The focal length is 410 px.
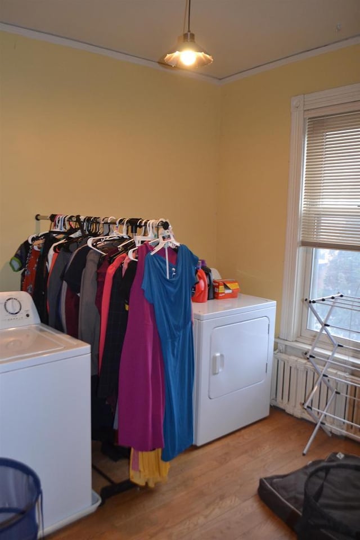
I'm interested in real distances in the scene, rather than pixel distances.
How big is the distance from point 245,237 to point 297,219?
0.54 meters

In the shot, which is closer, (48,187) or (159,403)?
(159,403)

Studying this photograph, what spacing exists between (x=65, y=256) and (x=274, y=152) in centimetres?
183

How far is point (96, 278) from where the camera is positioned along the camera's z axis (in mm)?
2170

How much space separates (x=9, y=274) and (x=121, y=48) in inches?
69.4

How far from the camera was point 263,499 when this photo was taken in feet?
7.30

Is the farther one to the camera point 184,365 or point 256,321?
point 256,321

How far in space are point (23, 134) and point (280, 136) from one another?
185 centimetres

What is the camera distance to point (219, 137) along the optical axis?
3.69 m

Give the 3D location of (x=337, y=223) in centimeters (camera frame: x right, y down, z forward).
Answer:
(110, -33, 287)

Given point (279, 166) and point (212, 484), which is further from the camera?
point (279, 166)

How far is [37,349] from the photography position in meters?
1.95

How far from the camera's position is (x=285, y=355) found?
125 inches

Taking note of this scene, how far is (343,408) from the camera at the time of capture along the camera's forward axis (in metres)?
2.84

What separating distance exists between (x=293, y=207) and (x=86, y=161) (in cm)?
156

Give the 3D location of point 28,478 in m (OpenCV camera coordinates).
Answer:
(-0.50, 0.68, 1.35)

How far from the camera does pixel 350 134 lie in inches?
109

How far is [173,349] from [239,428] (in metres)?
1.18

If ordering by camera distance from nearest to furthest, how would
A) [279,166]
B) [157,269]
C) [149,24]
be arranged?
[157,269] < [149,24] < [279,166]

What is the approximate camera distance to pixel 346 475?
87.3 inches

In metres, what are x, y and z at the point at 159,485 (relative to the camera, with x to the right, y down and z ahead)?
(-0.12, 1.23, 2.35)

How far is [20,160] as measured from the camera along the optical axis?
2693mm

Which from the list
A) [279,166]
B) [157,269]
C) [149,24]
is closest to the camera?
[157,269]
